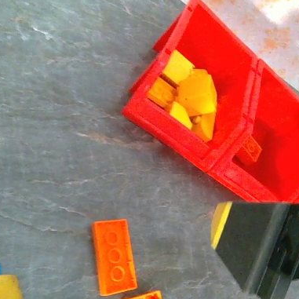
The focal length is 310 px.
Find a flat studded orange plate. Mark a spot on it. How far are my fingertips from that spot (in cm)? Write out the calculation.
Where the fingertips would meet: pixel (170, 289), depth ≈ 9.4 cm
Flat studded orange plate: pixel (115, 256), depth ≈ 27.9 cm
Ahead = object depth − fingertip depth = 27.9 − 9.4 = 18.5 cm
Right of the fingertips ≈ -4.7 cm
Down from the fingertips ≈ 3.9 cm
Distance = √(ahead² + right² + down²) = √(18.5² + (-4.7)² + 3.9²) = 19.5 cm
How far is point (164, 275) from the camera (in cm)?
31.4
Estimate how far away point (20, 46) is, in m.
0.306
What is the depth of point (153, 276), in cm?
30.7
